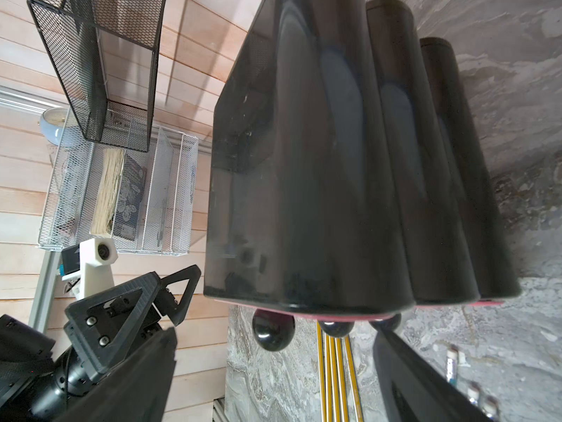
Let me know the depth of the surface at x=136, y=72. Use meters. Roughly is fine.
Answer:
0.53 meters
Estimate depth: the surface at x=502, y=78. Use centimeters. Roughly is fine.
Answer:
20 centimeters
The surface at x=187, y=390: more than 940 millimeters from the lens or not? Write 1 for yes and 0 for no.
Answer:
0
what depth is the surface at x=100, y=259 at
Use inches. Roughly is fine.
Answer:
11 inches
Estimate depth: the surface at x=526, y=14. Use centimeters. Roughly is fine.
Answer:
19 centimeters
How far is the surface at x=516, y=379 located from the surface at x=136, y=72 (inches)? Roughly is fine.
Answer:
29 inches
